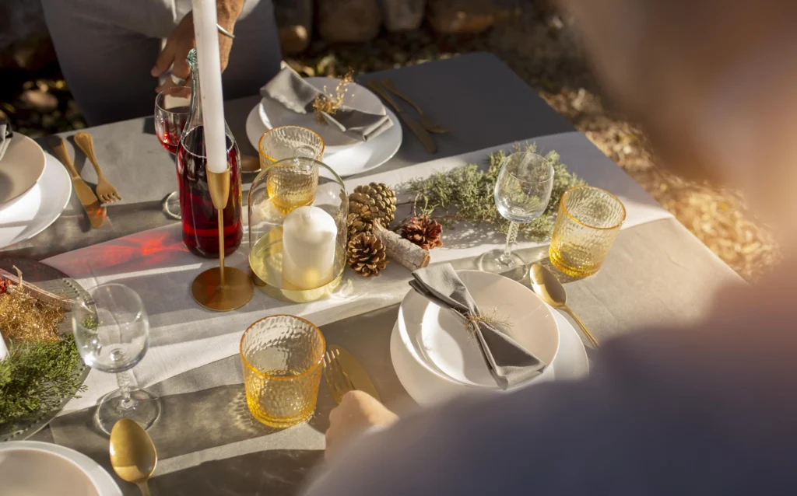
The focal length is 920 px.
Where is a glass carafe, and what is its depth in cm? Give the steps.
Location: (198, 184)
Edge pixels: (190, 52), (213, 257)
Size in pixels = √((213 - 190)² + (257 - 52)²) = 206 px
True size ≈ 28.7 cm
Depth = focal length × true size / size in pixels = 920 × 28.7 / 206 = 128.2 cm
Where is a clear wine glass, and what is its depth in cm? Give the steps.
Location: (114, 351)
Edge pixels: (102, 285), (145, 428)
Size in pixels = √((145 - 102)² + (428 - 285)²) = 149 px
True size ≈ 17.9 cm
Depth = focal length × true size / size in pixels = 920 × 17.9 / 149 = 110.5 cm
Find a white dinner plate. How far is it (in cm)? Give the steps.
Location: (450, 390)
Edge pixels: (398, 377), (585, 355)
Size in pixels = √((585 - 398)² + (377 - 355)²) = 188 px
True size ≈ 23.7 cm
Depth = focal length × true size / size in pixels = 920 × 23.7 / 188 = 116.0 cm
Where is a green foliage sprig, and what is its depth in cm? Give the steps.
Location: (479, 194)
Edge pixels: (407, 190), (584, 183)
Size in pixels = √((584 - 407)² + (190 - 183)²) = 177 px
True size ≈ 27.8 cm
Depth = focal length × true size / size in pixels = 920 × 27.8 / 177 = 144.5 cm
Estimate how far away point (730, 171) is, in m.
0.601
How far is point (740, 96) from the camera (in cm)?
58.7
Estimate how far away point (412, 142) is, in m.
1.560
